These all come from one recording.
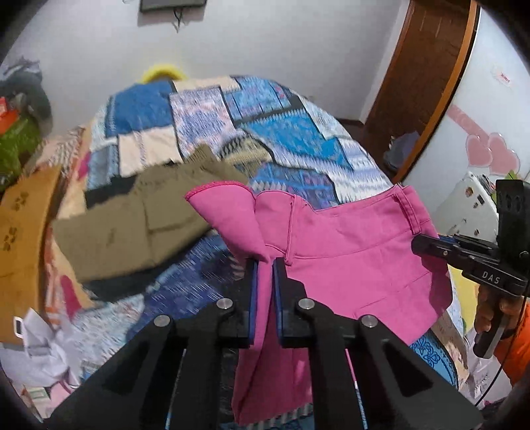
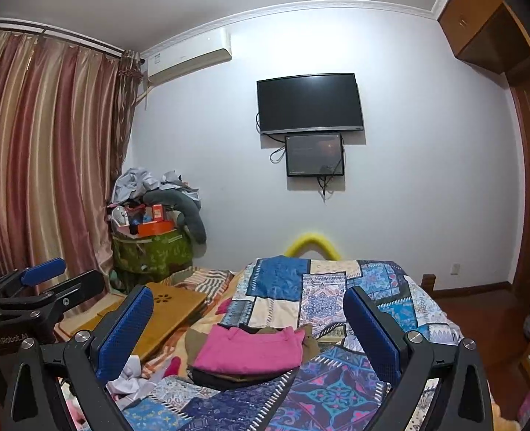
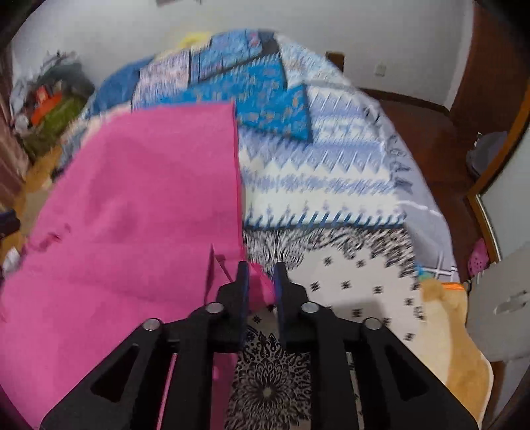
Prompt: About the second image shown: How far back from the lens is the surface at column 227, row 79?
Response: 64.2 inches

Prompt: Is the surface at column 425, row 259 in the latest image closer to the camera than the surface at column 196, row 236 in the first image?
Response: yep

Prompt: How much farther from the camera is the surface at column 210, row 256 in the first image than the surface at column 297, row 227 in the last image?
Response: 2.9 inches

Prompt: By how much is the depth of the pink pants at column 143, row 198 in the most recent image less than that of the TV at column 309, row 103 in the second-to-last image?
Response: 49.7 inches

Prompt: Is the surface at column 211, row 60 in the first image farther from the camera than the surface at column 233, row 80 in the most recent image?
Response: yep

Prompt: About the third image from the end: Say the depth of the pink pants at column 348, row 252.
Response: 6.7 inches

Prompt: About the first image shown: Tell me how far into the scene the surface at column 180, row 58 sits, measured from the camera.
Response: 36.9 inches

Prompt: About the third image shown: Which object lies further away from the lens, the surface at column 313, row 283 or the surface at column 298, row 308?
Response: the surface at column 313, row 283

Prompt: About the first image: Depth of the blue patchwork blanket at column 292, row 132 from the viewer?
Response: 21.2 inches

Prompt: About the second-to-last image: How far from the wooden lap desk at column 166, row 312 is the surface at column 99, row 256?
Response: 47.1 inches

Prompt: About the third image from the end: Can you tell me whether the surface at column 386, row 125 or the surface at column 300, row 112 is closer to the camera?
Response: the surface at column 300, row 112

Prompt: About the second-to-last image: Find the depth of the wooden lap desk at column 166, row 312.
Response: 28.9 inches

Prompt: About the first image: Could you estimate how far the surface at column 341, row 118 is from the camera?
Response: 79.8 inches

